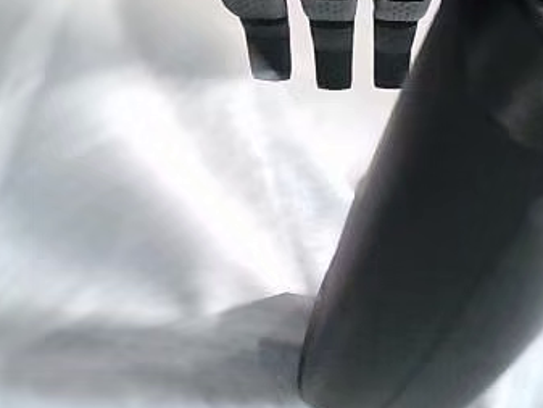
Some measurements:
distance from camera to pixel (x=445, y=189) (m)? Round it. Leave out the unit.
0.06
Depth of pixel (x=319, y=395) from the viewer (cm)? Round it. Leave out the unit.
10
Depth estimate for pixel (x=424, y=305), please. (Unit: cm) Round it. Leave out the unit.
7
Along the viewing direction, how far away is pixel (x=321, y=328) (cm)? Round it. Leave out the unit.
9
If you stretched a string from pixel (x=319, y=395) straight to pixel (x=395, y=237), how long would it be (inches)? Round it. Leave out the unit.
2
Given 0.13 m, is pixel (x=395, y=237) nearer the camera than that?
Yes
